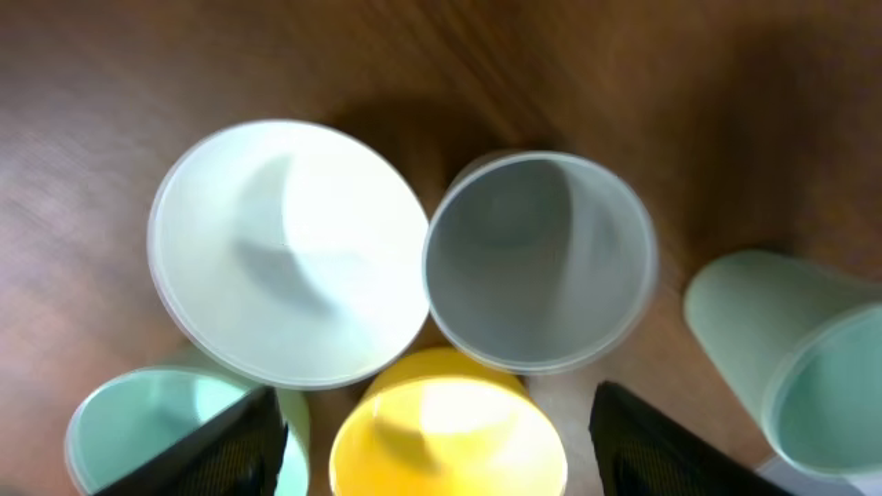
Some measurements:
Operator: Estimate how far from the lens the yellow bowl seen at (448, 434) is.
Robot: 274 millimeters
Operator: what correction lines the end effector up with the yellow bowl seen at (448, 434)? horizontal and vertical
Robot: right by 4 millimeters, then down by 150 millimeters
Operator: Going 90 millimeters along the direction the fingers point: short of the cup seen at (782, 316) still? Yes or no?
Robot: no
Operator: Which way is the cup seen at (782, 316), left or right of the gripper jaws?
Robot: right
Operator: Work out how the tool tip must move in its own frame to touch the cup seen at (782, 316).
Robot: right by 132 millimeters, then down by 26 millimeters, then forward by 72 millimeters
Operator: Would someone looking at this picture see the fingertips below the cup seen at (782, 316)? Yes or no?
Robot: yes
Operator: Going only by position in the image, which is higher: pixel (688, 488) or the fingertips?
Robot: the fingertips
